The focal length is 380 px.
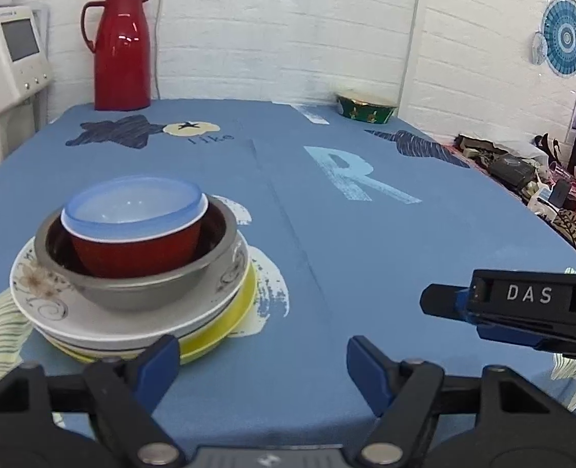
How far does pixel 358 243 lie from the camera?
390mm

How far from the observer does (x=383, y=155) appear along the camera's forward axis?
663 mm

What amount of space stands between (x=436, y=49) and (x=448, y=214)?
28.53 inches

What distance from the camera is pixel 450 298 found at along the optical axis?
17.8 centimetres

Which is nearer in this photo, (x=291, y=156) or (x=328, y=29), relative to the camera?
(x=291, y=156)

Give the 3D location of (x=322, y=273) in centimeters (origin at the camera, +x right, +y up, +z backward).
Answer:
(3.0, -3.5, -33.8)

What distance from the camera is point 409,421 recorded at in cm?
6.9

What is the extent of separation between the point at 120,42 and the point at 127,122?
203mm

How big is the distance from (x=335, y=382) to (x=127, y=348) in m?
0.133

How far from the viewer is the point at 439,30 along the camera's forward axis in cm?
92.6

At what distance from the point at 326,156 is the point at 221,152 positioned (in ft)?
0.552

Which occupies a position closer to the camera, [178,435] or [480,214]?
[178,435]

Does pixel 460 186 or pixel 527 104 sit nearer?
pixel 460 186

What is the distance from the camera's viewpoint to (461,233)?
44.4 cm

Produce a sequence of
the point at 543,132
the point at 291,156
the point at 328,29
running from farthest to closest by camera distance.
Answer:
the point at 543,132, the point at 328,29, the point at 291,156

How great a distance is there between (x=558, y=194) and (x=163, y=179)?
2.955 ft

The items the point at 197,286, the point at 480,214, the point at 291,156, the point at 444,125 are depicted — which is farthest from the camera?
the point at 444,125

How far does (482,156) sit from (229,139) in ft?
2.768

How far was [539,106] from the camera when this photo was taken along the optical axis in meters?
1.124

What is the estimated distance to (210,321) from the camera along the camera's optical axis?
0.226 m

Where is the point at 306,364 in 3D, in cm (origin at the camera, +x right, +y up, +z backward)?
(1.3, -8.8, -24.9)

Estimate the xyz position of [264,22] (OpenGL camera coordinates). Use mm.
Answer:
(-53, 523, -841)

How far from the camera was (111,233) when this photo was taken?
0.217m
